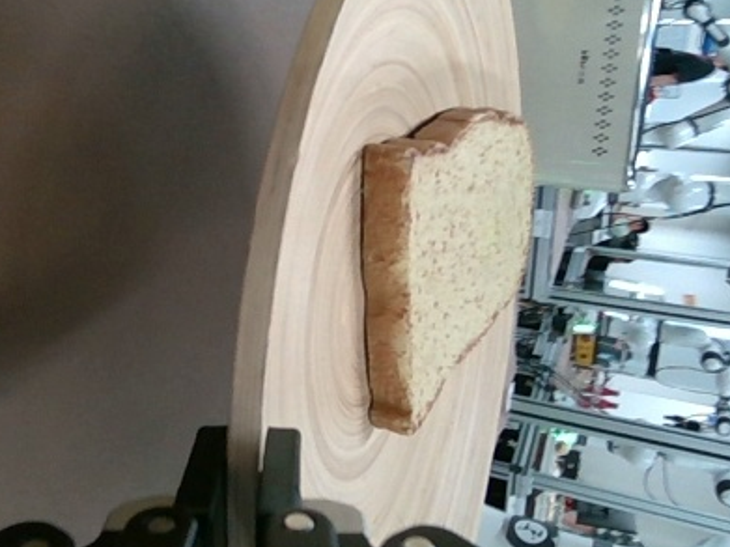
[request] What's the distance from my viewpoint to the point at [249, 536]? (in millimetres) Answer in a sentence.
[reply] The picture puts the point at [249, 536] at a depth of 146 millimetres.
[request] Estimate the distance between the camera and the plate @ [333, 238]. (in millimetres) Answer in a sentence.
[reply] The plate @ [333, 238] sits 227 millimetres from the camera.
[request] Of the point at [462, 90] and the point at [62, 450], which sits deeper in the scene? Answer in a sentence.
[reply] As for the point at [462, 90] and the point at [62, 450], the farther away is the point at [462, 90].
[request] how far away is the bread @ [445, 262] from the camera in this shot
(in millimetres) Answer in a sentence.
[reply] The distance between the camera and the bread @ [445, 262] comes out to 279 millimetres.
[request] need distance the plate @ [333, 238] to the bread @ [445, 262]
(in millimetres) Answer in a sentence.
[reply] Between the plate @ [333, 238] and the bread @ [445, 262], the distance is 67 millimetres.
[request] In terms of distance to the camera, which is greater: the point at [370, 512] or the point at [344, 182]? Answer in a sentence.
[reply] Measured from the camera, the farther of the point at [370, 512] and the point at [344, 182] is the point at [370, 512].
